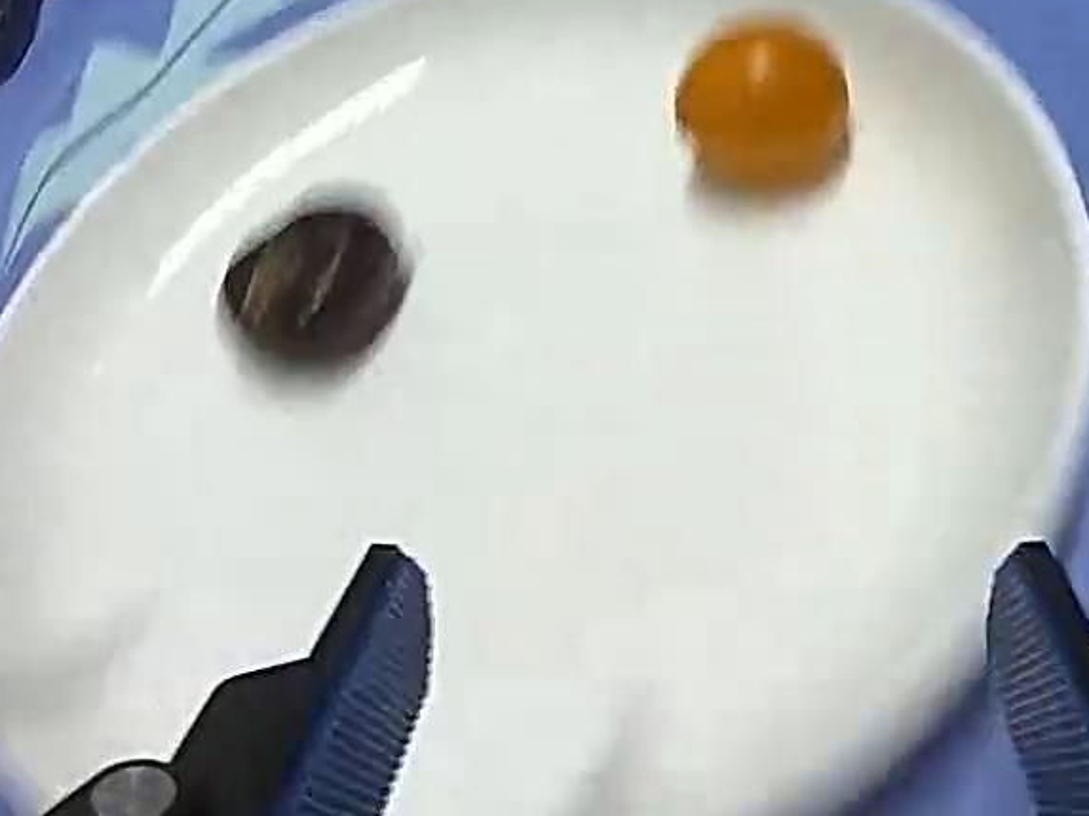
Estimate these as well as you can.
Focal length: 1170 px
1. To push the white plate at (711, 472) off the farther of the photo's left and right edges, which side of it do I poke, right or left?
Right
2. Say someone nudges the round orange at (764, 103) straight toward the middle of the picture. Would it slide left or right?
Left
